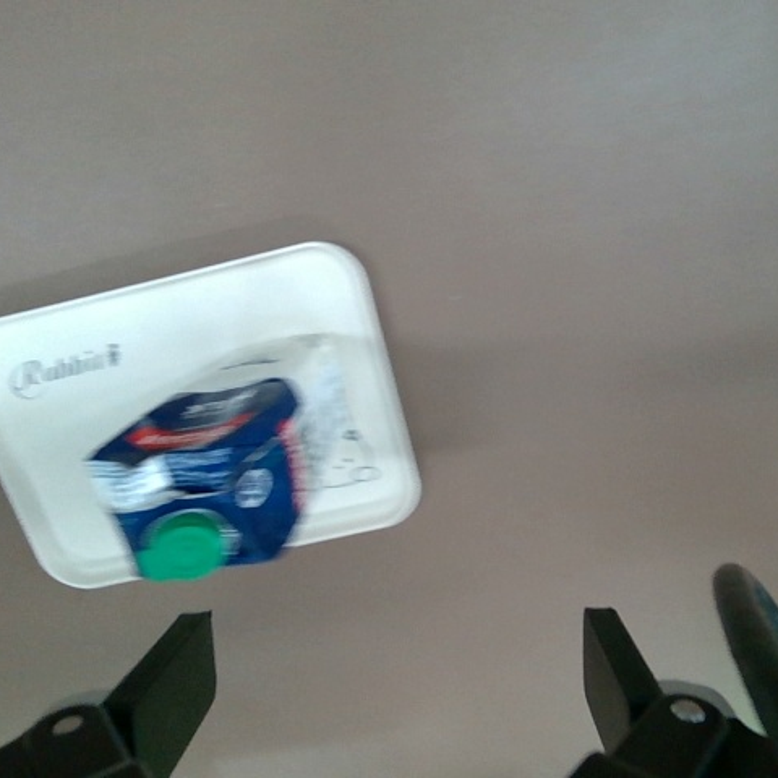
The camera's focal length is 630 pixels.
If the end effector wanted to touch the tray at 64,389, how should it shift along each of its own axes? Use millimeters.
258 mm to the left, 28 mm up, 294 mm forward
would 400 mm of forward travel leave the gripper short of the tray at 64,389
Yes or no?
no
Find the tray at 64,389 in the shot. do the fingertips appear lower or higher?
lower
